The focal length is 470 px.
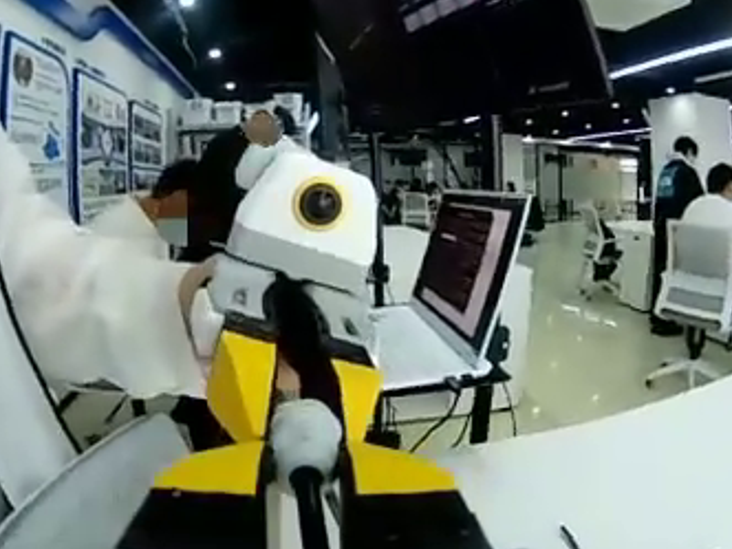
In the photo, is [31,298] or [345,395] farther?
[31,298]

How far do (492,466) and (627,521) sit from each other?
8.89 inches

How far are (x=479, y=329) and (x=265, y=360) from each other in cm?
52.1

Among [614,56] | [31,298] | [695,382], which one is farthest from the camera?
[614,56]

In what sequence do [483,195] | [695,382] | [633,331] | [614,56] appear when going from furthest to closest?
1. [614,56]
2. [633,331]
3. [695,382]
4. [483,195]

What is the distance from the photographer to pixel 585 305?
4.068 metres

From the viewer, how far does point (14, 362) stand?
238 mm

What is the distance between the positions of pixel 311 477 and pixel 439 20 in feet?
2.121

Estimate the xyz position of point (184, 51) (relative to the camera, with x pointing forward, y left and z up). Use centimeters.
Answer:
(348.0, 156.0, 193.8)

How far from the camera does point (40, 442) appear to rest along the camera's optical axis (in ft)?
0.794

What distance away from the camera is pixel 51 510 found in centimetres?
20.8

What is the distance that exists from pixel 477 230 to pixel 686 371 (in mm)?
2640

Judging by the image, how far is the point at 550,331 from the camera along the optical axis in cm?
345.0

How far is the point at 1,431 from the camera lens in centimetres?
20.9

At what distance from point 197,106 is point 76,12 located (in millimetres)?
2170

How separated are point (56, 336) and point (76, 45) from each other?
7.665 feet

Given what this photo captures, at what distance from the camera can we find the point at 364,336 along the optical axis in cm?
22.0

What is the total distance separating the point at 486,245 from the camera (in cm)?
68.2

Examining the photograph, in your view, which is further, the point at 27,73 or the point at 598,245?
the point at 598,245

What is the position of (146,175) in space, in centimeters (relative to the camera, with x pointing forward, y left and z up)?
(303.1, 158.1, 70.8)

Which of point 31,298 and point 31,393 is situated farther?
point 31,298

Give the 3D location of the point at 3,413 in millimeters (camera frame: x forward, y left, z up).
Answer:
(216, 223, -94)

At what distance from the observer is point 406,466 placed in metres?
0.102
